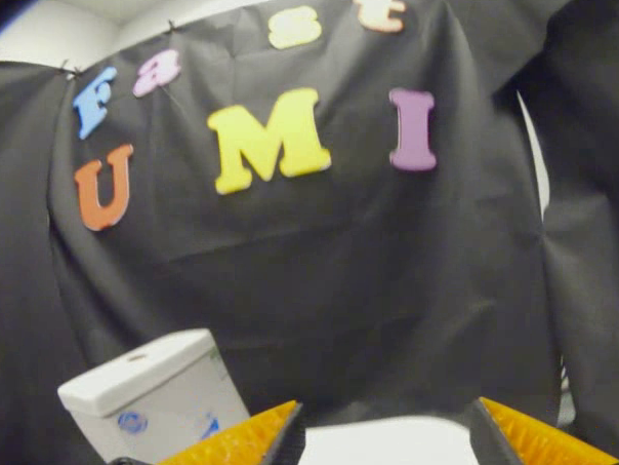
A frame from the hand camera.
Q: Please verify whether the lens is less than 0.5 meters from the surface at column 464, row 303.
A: nope
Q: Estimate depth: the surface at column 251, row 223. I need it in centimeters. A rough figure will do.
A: 109 centimeters
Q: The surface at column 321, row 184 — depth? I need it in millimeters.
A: 1057 millimeters
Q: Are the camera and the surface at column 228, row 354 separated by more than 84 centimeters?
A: yep
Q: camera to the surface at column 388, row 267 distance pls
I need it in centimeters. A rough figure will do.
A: 102 centimeters
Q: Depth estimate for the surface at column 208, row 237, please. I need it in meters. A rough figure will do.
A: 1.10 meters
